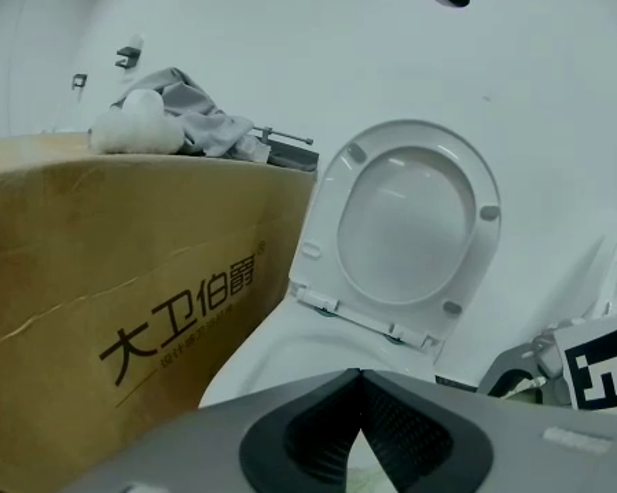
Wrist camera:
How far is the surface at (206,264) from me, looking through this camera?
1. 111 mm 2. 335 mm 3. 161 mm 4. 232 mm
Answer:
2.
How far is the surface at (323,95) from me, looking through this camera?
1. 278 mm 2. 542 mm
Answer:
2.
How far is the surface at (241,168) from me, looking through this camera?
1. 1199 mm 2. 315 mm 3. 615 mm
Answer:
2.
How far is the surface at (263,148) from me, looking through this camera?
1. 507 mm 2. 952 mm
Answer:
1.
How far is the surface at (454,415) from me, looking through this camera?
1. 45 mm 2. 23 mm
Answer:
1.
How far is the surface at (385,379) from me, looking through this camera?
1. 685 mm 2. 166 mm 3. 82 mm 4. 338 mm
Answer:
3.
